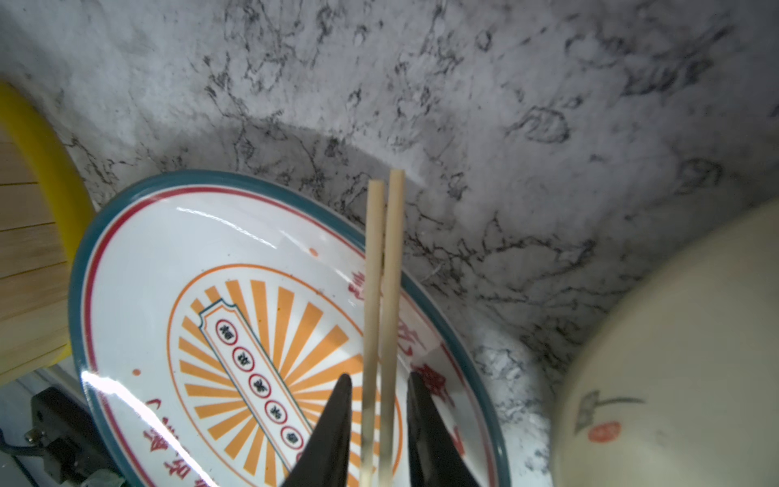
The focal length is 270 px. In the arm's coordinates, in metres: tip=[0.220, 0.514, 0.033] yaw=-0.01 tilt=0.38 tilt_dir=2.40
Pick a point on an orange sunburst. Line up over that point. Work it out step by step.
Orange sunburst: pixel (286, 307)
Where the gripper would land: (381, 391)
Offset right in the image ≈ -0.042 m
Offset up in the image ≈ 0.020 m
Image right, in the arm's axes = (cos(yaw), sin(yaw)) = (cos(-0.01), sin(-0.01)) = (1.000, -0.010)
Image up, in the arm's axes = (-sin(yaw), cos(yaw)) = (0.010, 1.000)
Move = offset right × image right + offset up × image up = -0.042 × (1.000, -0.010) + 0.020 × (0.010, 1.000) = (-0.042, 0.020) m
Target = tip + move = (0.220, 0.514) + (-0.042, 0.020) = (0.178, 0.534) m
Length of the move = √((-0.042)² + 0.020²) = 0.047 m
Lined up before the move (within 0.02 m)? 0.047 ≥ 0.02, so no
